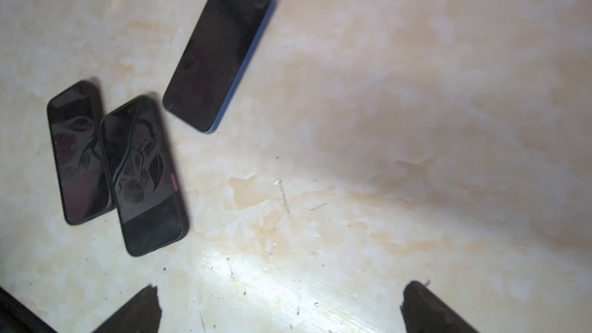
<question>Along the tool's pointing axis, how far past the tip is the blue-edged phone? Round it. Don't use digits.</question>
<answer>twenty-one centimetres</answer>
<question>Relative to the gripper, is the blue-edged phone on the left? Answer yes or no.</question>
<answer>yes</answer>
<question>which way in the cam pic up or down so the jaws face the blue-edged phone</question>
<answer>up</answer>
